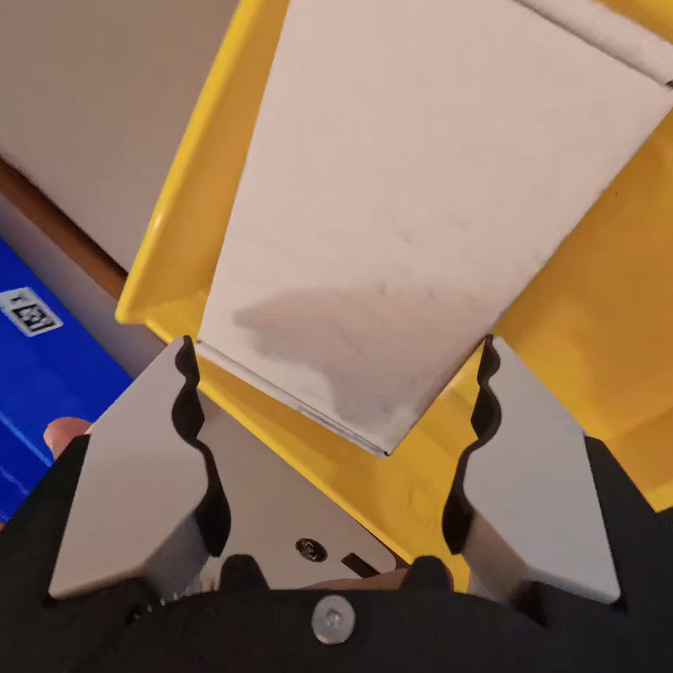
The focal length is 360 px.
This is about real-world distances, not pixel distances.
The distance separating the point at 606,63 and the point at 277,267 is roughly 109mm.
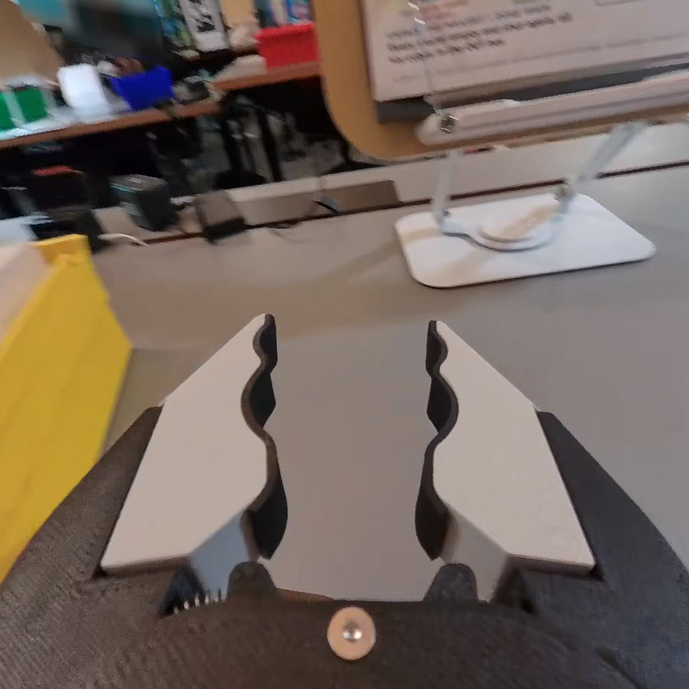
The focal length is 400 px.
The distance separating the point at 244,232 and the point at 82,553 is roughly 522mm.
